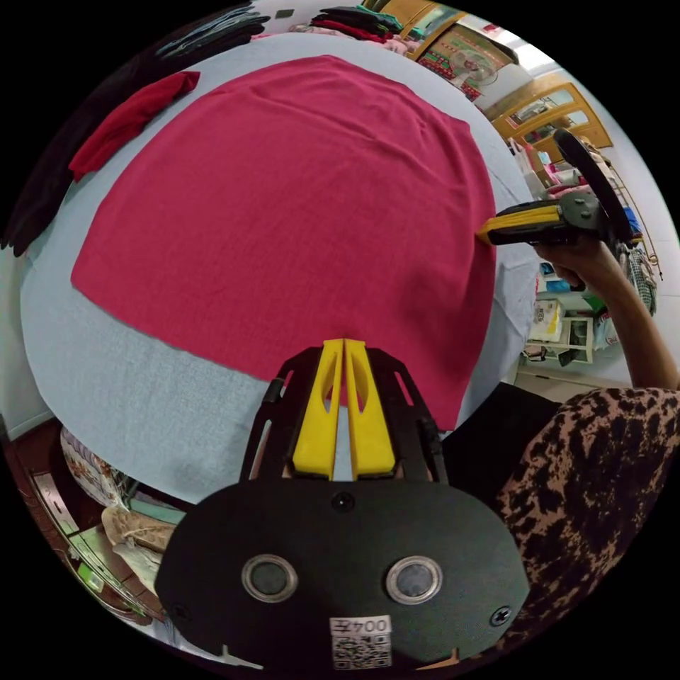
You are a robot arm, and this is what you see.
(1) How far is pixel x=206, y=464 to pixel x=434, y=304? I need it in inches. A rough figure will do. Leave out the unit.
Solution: 11
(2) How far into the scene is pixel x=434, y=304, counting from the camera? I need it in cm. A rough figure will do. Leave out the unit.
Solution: 19
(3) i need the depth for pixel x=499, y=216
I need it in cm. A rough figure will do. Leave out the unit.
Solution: 17
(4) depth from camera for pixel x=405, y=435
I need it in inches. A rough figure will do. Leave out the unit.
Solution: 3
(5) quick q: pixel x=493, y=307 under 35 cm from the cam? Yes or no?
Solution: yes
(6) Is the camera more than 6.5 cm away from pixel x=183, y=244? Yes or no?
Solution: yes
